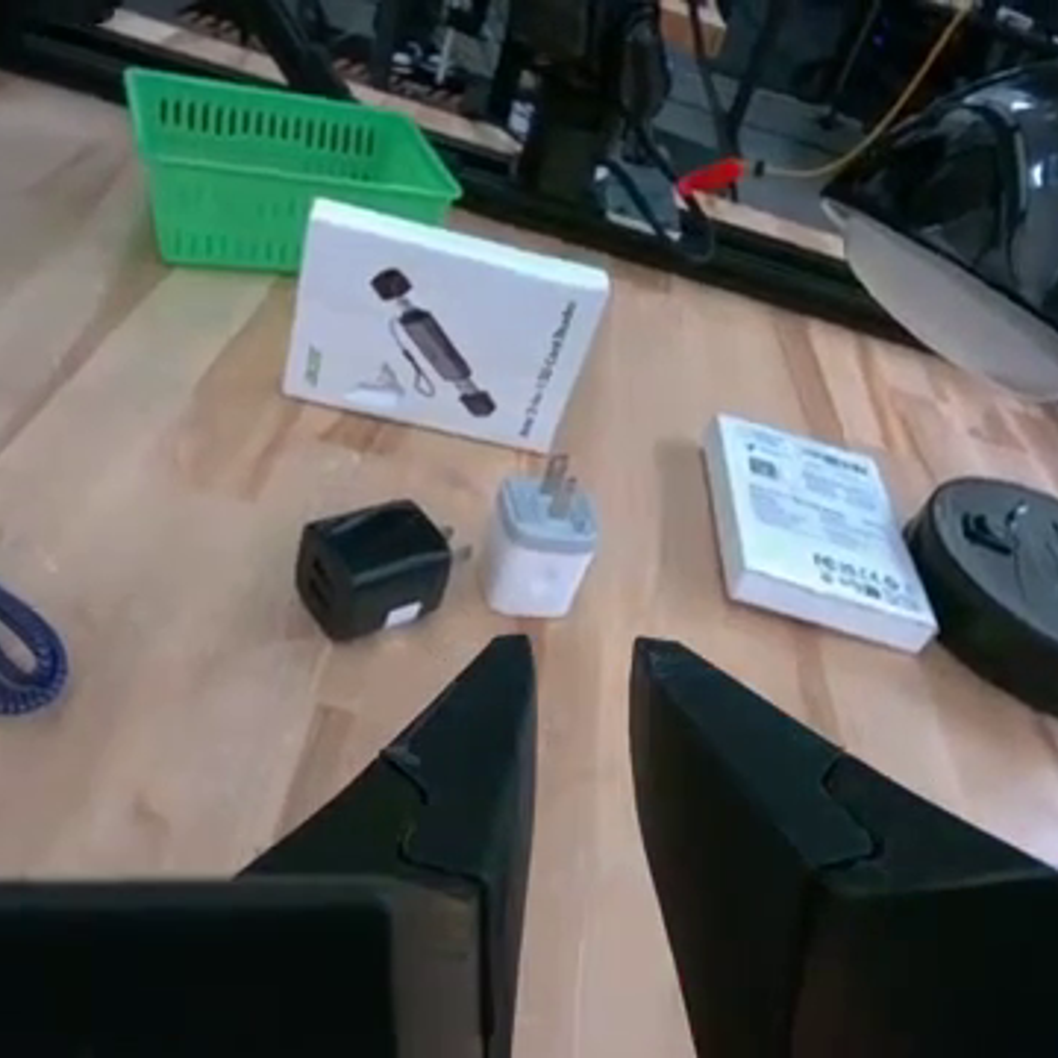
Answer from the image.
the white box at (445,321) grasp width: 4.5 in.
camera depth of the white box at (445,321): 14.8 in.
